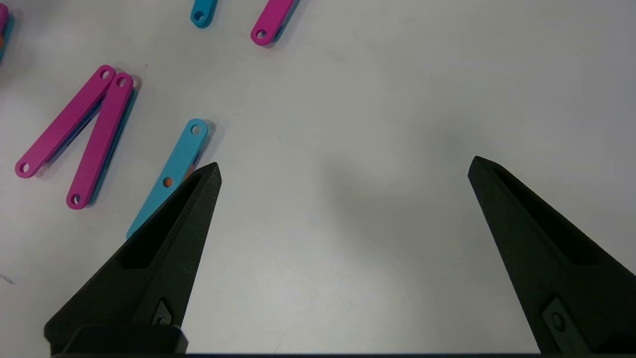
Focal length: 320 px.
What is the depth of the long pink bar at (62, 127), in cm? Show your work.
Actual size ≈ 12.9 cm
Endpoints: (20, 176), (113, 68)
Size in pixels = √((113 - 20)² + (176 - 68)²) = 143 px
Distance = focal length · actual size / size in pixels = 320 · 12.9 / 143 = 28.9 cm
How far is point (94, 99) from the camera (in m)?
0.293
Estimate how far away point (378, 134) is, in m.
0.264
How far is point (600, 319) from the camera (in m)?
0.064
